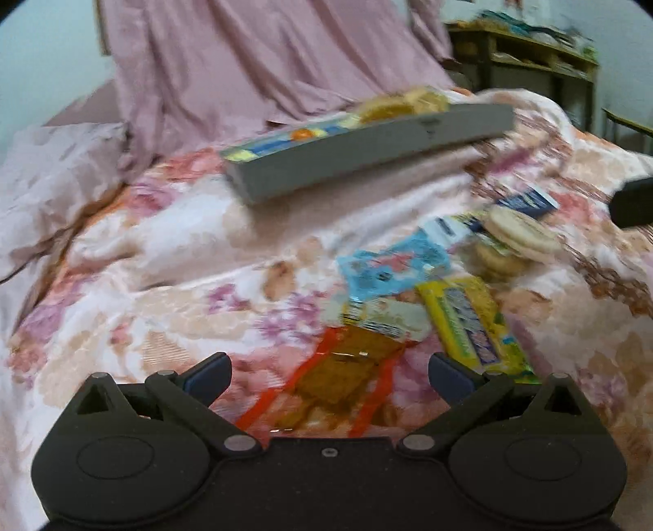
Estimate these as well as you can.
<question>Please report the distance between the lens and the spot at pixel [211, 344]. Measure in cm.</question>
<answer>The camera is 22 centimetres from the spot at pixel [211, 344].</answer>
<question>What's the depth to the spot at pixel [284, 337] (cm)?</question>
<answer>Somewhere near 22 centimetres.</answer>
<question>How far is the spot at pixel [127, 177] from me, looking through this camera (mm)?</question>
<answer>Close to 715 millimetres.</answer>
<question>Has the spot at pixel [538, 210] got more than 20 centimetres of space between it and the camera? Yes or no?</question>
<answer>Yes.</answer>
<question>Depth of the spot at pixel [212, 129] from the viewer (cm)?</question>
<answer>Close to 80 centimetres.</answer>
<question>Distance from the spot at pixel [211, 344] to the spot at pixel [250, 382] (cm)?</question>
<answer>Straight line: 5 centimetres.</answer>
